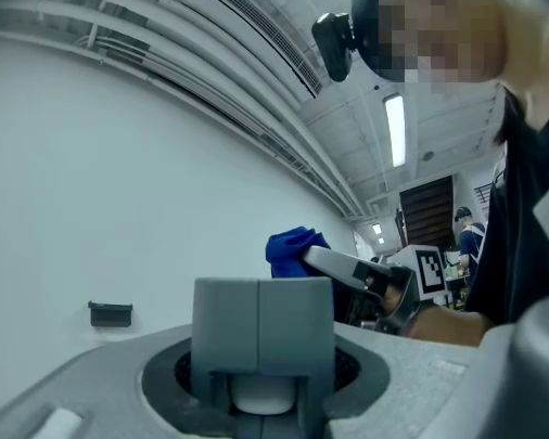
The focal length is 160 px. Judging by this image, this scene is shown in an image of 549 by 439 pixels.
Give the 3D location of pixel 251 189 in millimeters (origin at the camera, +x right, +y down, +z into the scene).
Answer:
(-197, -260, 1379)

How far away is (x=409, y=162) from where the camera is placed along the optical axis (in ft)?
7.081

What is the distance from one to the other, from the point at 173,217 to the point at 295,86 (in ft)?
4.544

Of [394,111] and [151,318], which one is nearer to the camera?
[151,318]

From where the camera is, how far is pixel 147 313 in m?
0.529

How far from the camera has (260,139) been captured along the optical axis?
5.461 ft

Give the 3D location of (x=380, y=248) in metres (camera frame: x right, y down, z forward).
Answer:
(3.443, 0.891, 4.776)

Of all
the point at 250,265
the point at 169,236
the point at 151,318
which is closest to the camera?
the point at 151,318

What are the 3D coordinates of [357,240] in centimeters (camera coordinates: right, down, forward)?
(228.1, 53.4, 422.4)

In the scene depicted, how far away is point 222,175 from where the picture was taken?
1176 millimetres

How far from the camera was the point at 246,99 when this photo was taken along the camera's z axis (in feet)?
3.755

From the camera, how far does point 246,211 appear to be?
124.8 centimetres

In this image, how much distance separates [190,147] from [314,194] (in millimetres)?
1963

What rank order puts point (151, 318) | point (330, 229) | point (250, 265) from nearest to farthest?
1. point (151, 318)
2. point (250, 265)
3. point (330, 229)

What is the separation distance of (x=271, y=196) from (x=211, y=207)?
2.339ft

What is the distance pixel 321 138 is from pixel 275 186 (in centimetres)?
98.5

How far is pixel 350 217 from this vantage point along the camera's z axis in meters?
3.530

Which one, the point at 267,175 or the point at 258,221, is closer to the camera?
the point at 258,221

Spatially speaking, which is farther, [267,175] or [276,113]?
[267,175]

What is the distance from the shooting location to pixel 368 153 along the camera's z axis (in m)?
2.224

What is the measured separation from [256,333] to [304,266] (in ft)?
0.457

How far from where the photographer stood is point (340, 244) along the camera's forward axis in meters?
2.880

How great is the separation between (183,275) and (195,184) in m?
0.559
